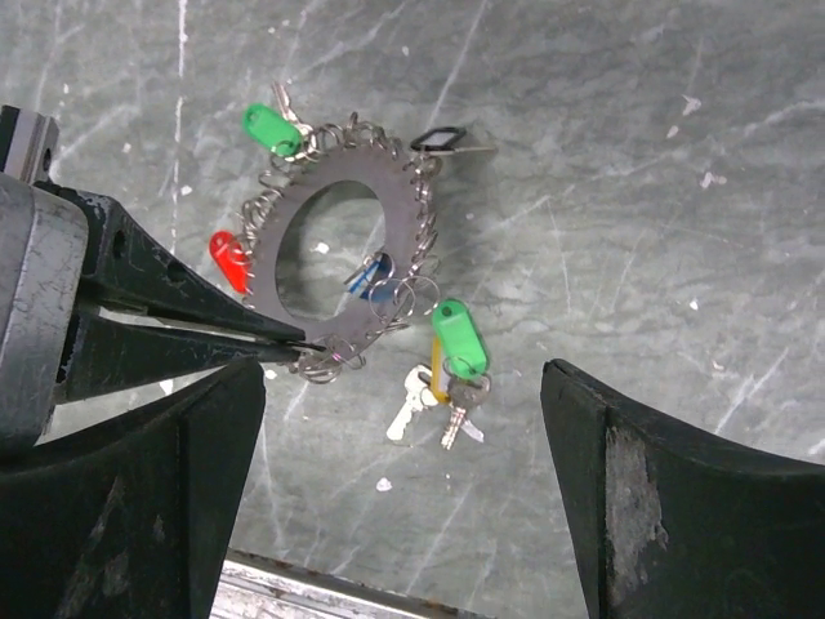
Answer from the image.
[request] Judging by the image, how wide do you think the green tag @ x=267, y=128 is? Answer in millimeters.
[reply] about 22 mm
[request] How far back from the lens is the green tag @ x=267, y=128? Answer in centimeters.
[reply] about 32.2 cm
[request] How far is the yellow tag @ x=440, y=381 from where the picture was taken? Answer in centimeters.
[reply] about 31.2 cm
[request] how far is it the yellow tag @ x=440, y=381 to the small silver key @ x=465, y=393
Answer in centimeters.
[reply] about 1.8 cm
